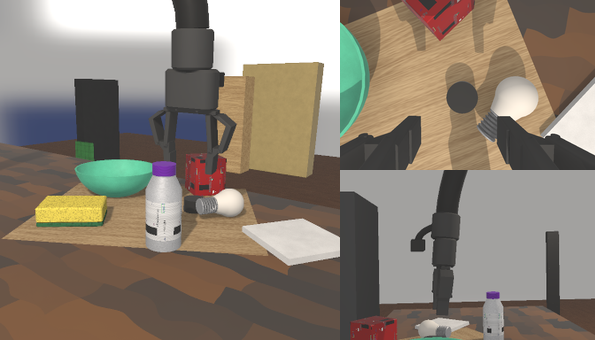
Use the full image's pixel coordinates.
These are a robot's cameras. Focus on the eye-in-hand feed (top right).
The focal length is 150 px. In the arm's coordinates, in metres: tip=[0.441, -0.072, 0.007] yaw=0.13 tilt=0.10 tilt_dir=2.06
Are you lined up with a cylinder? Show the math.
Cylinder: at (462, 97)
Spot straight below the gripper: (460, 113)
Offset right in the picture ≈ 0.001 m
Offset up in the picture ≈ 0.018 m
Picture right, in the arm's axes = (cos(yaw), sin(yaw)) = (cos(0.13), sin(0.13)) = (0.992, 0.130)
Picture up, in the arm's axes = (-sin(yaw), cos(yaw)) = (-0.130, 0.992)
Move = offset right × picture right + offset up × picture up = 0.001 × (0.992, 0.130) + 0.018 × (-0.130, 0.992) = (-0.001, 0.018) m
New position = tip + move = (0.441, -0.072) + (-0.001, 0.018) = (0.440, -0.054) m
Length of the move = √((-0.001)² + 0.018²) = 0.018 m
Lined up (within 0.02 m)? 0.018 < 0.02, so yes
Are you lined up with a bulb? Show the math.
Bulb: at (509, 103)
Spot straight below the gripper: (460, 113)
Offset right in the picture ≈ 0.049 m
Offset up in the picture ≈ 0.016 m
Picture right, in the arm's axes = (cos(yaw), sin(yaw)) = (cos(0.13), sin(0.13)) = (0.992, 0.130)
Picture up, in the arm's axes = (-sin(yaw), cos(yaw)) = (-0.130, 0.992)
Move = offset right × picture right + offset up × picture up = 0.049 × (0.992, 0.130) + 0.016 × (-0.130, 0.992) = (0.047, 0.022) m
New position = tip + move = (0.441, -0.072) + (0.047, 0.022) = (0.488, -0.050) m
Length of the move = √(0.047² + 0.022²) = 0.052 m
Lined up (within 0.02 m)? 0.052 ≥ 0.02, so no
